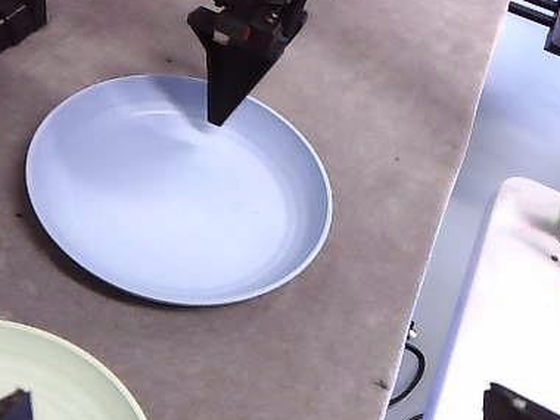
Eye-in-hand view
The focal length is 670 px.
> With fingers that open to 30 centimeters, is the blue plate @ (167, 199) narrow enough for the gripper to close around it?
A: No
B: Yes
B: Yes
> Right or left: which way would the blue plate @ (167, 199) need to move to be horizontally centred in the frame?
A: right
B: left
A: right
